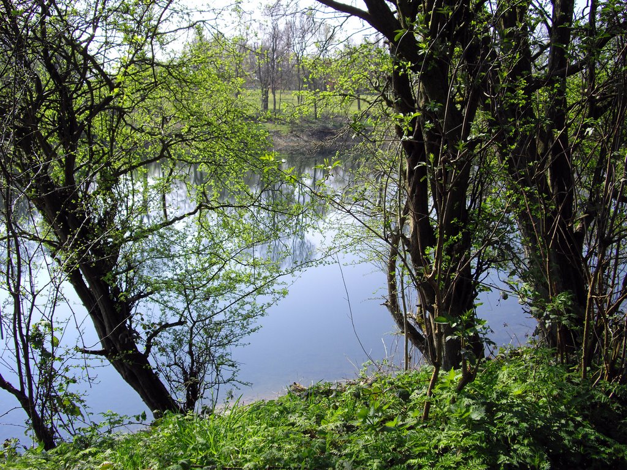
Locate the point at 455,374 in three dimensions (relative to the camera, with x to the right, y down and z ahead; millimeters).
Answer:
(818, 801, 2914)

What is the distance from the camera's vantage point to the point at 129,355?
6.28 metres

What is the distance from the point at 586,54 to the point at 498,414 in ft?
7.99

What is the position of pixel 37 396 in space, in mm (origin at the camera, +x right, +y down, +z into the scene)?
(-2133, 1247, 3920)

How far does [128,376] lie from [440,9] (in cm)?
557

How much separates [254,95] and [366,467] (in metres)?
6.63

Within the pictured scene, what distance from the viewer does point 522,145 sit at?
12.6 feet

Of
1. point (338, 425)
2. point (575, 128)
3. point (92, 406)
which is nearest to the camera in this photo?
point (338, 425)

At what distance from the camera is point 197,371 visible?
6.00m

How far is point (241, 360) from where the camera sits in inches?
338

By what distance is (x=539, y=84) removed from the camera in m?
3.84

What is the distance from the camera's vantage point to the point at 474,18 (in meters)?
3.51

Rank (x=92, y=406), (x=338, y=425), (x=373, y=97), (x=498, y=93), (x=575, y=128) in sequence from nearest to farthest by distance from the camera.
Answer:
(x=338, y=425), (x=498, y=93), (x=575, y=128), (x=373, y=97), (x=92, y=406)

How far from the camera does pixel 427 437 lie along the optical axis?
7.95 feet

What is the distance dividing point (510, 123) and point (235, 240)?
4.17 metres

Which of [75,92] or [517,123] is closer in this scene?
[517,123]

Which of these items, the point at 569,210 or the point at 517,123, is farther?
the point at 569,210

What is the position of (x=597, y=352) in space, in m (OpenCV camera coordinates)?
(1.89, 0.78, 3.38)

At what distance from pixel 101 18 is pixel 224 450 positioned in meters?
5.10

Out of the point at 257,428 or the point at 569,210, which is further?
the point at 569,210

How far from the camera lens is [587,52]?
338cm

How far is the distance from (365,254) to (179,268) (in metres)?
3.50

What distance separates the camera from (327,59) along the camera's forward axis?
6.10m
